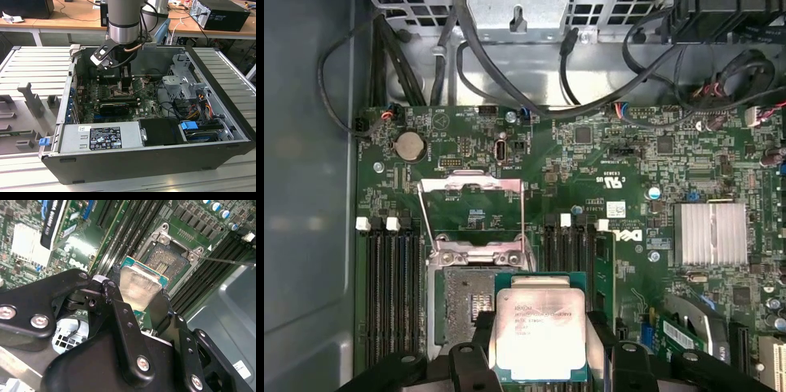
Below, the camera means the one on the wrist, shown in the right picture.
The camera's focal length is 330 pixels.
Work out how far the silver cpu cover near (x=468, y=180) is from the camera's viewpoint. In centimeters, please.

22.8

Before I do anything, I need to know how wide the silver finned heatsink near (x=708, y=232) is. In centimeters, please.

4.6

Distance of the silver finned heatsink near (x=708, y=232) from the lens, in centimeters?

21.5

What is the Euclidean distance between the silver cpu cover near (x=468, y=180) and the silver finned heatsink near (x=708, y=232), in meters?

0.167

